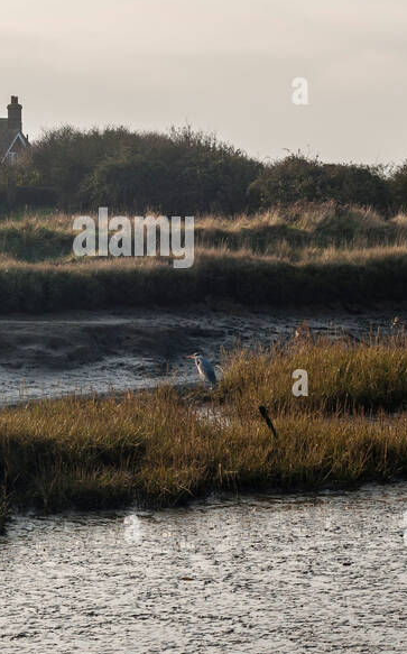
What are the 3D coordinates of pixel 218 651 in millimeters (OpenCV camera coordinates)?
(82, 1890, 7580)

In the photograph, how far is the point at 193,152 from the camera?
43.1m

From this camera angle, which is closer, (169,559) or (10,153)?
(169,559)

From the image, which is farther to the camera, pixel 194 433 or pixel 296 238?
pixel 296 238

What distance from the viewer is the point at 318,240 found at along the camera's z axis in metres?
32.1

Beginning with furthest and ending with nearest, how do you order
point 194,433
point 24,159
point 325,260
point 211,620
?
point 24,159, point 325,260, point 194,433, point 211,620

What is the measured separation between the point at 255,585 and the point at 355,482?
3.66 m

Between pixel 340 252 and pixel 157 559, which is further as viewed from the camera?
pixel 340 252

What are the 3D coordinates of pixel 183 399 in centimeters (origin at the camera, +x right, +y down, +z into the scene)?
(-26, 91, 1623)

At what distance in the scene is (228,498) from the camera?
1189cm

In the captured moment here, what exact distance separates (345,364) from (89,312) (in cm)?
886

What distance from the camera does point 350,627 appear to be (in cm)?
805

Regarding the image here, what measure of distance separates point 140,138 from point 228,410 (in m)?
31.2

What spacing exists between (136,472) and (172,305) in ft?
45.0

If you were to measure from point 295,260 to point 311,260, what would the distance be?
0.43 metres

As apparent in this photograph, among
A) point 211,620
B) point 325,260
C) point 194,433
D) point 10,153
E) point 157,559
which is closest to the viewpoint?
point 211,620

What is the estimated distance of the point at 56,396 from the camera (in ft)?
57.7

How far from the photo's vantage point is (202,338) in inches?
925

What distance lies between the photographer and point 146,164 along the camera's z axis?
41.7 metres

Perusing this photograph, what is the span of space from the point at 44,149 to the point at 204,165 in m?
6.41

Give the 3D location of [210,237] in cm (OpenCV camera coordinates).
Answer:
(16, -218, 3127)

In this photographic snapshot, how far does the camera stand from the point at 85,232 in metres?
31.1

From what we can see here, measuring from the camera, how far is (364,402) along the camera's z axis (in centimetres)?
1626
